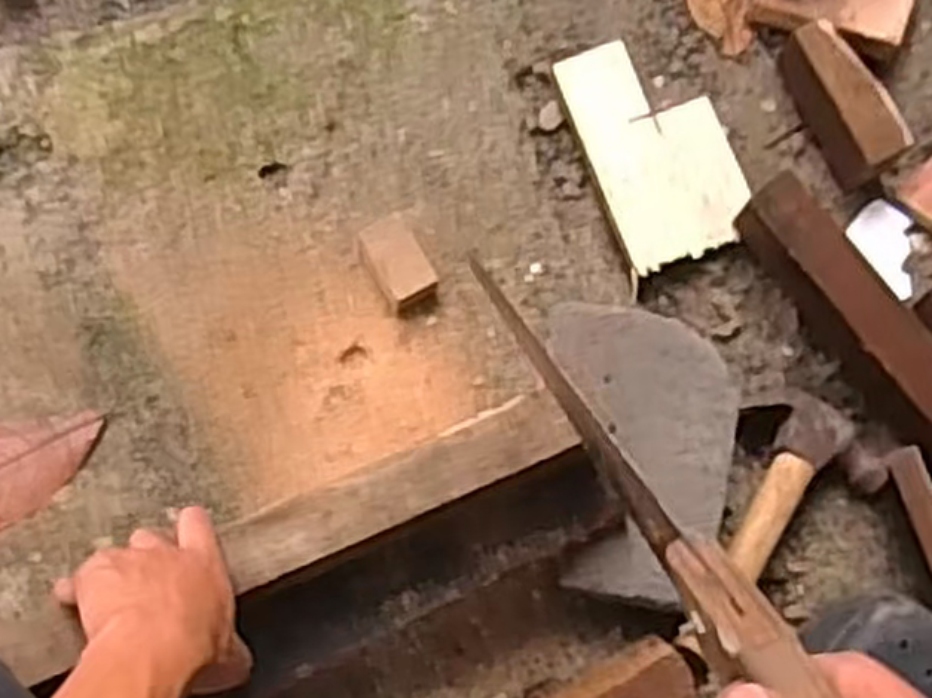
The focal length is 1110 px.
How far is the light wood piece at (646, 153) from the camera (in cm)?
83.3
